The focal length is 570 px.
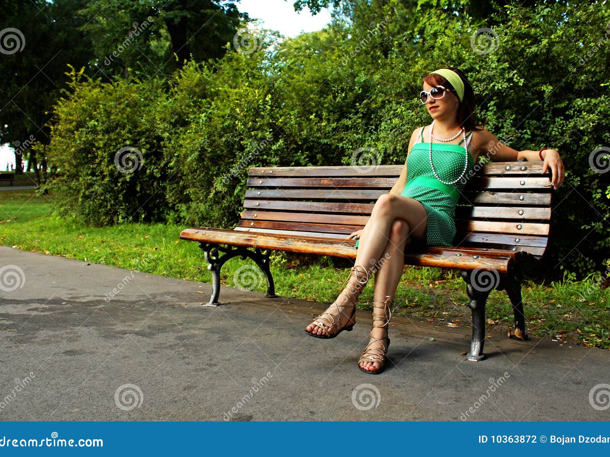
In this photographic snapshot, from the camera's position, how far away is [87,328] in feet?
13.2

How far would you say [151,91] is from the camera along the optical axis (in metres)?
12.7

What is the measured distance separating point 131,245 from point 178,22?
13146 millimetres

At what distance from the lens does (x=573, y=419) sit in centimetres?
250

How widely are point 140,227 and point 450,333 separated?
6.95 metres

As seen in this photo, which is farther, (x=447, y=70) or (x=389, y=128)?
(x=389, y=128)

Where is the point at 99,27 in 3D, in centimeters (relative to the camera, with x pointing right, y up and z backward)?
(-800, 786, -2227)

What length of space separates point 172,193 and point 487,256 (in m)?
6.85

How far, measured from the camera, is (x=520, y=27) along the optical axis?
556 centimetres

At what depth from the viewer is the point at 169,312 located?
14.9 feet

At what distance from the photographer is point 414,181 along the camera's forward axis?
12.7ft

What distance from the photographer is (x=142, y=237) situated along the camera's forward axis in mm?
8900

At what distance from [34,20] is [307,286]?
2629cm

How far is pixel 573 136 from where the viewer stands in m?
5.14

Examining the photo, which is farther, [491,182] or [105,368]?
[491,182]

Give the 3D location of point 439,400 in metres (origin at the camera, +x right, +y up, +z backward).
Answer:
(0.64, -0.82, -2.71)

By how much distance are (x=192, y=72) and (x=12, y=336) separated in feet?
25.8

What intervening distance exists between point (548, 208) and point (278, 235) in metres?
1.94

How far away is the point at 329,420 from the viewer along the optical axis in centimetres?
249

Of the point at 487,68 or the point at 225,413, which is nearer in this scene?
the point at 225,413

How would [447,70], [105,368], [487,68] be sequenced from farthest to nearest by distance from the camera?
[487,68]
[447,70]
[105,368]

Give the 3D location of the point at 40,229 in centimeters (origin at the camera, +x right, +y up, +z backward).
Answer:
(-503, -1, -1086)

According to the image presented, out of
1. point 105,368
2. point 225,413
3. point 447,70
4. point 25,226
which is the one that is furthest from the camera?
point 25,226
